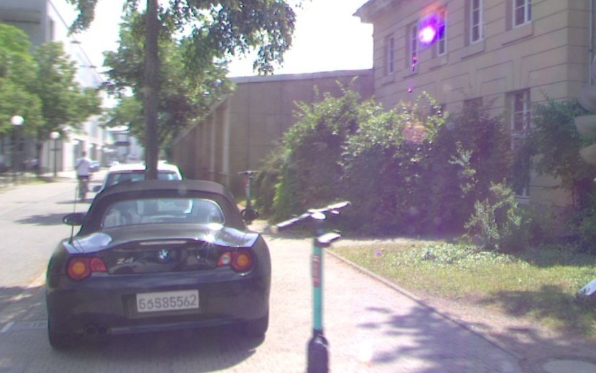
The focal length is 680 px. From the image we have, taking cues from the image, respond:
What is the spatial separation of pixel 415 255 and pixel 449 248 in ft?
3.20

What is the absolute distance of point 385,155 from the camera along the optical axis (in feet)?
47.6

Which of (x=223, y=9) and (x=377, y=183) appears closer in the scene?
(x=223, y=9)

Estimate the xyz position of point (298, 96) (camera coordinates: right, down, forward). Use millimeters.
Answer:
(89, -3608, 28101)

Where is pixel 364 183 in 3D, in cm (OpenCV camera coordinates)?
(140, -7, 1408)

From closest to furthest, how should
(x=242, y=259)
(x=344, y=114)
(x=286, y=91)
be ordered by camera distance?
(x=242, y=259) < (x=344, y=114) < (x=286, y=91)

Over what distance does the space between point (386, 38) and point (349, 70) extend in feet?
6.96

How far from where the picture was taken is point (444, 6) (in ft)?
70.7

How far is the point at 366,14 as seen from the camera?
28.3 meters

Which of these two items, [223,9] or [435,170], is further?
[435,170]

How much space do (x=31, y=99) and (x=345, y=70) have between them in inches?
1127

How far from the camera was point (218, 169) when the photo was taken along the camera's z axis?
35.2 m

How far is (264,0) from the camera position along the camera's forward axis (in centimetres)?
921

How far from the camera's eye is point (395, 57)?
26061mm

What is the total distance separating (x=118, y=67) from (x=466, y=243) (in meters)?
14.1

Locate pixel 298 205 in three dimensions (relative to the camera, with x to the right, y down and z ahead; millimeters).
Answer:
(31, 391, 14889)

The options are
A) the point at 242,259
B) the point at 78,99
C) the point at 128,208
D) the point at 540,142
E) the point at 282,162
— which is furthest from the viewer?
the point at 78,99

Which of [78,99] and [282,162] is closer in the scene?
[282,162]

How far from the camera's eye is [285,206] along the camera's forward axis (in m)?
16.3

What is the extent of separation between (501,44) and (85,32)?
35.0ft

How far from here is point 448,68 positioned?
2101cm

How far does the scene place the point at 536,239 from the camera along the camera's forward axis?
11362 mm

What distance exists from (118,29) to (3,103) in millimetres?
20683
